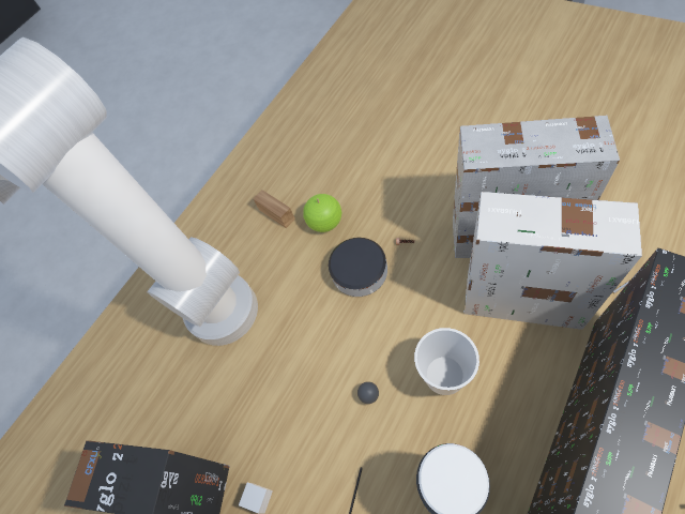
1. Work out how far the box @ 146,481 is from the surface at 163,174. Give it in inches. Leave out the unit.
66.3
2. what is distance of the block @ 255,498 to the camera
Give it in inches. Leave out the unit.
22.7
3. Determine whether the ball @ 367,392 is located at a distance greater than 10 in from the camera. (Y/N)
Y.
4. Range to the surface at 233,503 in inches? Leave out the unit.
23.7
